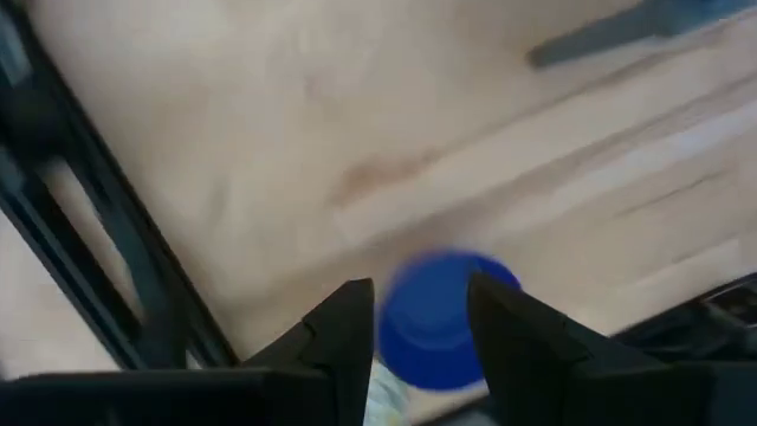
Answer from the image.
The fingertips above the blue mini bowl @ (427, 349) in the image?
yes
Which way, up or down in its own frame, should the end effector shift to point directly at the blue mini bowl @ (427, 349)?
down
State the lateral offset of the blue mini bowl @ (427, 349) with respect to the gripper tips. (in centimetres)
2.9cm right
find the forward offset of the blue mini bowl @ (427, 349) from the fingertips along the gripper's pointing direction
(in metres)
0.176m
